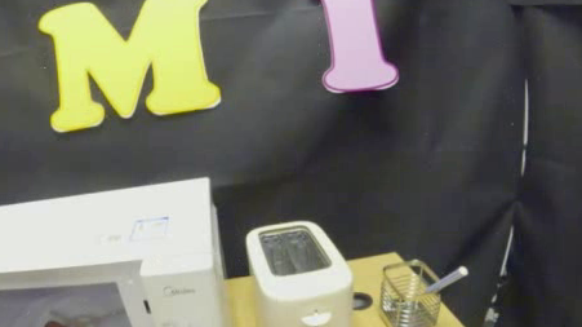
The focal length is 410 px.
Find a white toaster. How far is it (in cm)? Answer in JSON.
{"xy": [301, 272], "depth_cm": 55.9}
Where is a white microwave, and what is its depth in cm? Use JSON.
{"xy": [100, 263], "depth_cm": 43.1}
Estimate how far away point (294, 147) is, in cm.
84.8
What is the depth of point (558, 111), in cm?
71.1
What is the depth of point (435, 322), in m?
0.585
